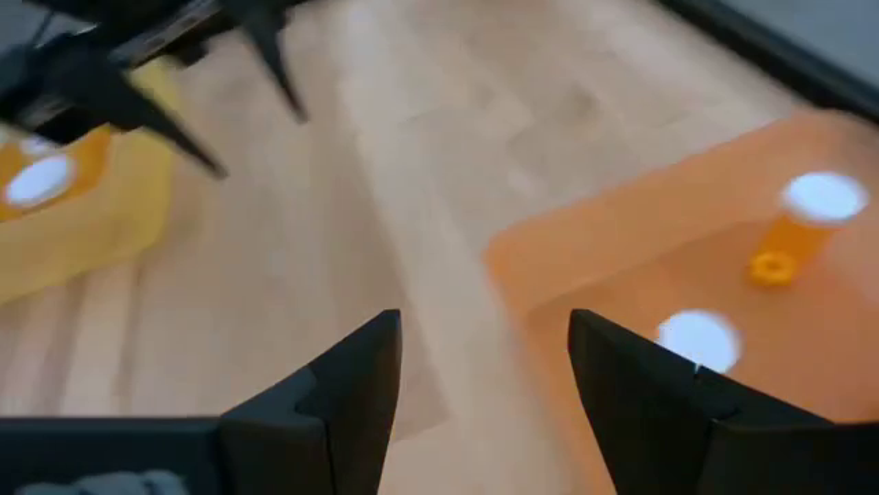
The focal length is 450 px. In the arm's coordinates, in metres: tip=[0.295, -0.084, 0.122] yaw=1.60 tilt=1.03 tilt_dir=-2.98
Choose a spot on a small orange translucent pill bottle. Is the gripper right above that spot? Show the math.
Small orange translucent pill bottle: pixel (826, 197)
Spot straight below the gripper: (523, 454)
Offset right in the image ≈ 0.139 m
Offset up in the image ≈ 0.079 m
Image right, in the arm's axes = (cos(yaw), sin(yaw)) = (cos(1.60), sin(1.60)) = (-0.029, 1.000)
Image up, in the arm's axes = (-sin(yaw), cos(yaw)) = (-1.000, -0.029)
Move = offset right × image right + offset up × image up = 0.139 × (-0.029, 1.000) + 0.079 × (-1.000, -0.029) = (-0.083, 0.137) m
Target = tip + move = (0.295, -0.084) + (-0.083, 0.137) = (0.212, 0.053) m
Distance to move = √((-0.083)² + 0.137²) = 0.160 m
Lined up (within 0.02 m)? 0.160 ≥ 0.02, so no
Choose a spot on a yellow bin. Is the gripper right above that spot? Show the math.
Yellow bin: pixel (74, 241)
Spot straight below the gripper: (523, 454)
Offset right in the image ≈ -0.305 m
Offset up in the image ≈ 0.149 m
Image right, in the arm's axes = (cos(yaw), sin(yaw)) = (cos(1.60), sin(1.60)) = (-0.029, 1.000)
Image up, in the arm's axes = (-sin(yaw), cos(yaw)) = (-1.000, -0.029)
Move = offset right × image right + offset up × image up = -0.305 × (-0.029, 1.000) + 0.149 × (-1.000, -0.029) = (-0.140, -0.309) m
Target = tip + move = (0.295, -0.084) + (-0.140, -0.309) = (0.155, -0.393) m
Distance to move = √((-0.140)² + (-0.309)²) = 0.339 m
Lined up (within 0.02 m)? 0.339 ≥ 0.02, so no
